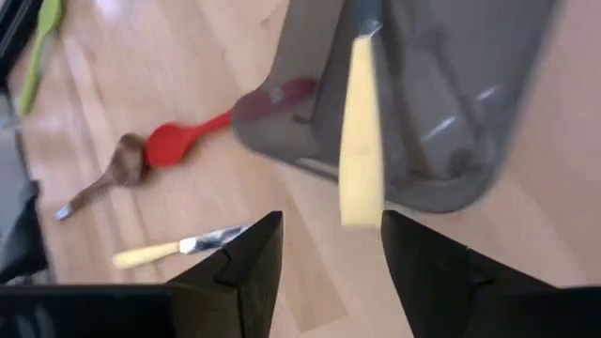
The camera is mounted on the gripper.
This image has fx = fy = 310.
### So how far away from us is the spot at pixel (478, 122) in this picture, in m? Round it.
0.19 m

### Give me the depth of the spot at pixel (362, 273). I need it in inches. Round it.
9 in

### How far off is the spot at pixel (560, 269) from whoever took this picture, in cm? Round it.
17 cm

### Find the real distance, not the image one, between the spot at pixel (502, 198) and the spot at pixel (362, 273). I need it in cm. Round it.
10 cm

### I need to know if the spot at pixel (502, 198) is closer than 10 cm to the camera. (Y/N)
N

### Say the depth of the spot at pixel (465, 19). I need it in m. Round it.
0.18 m

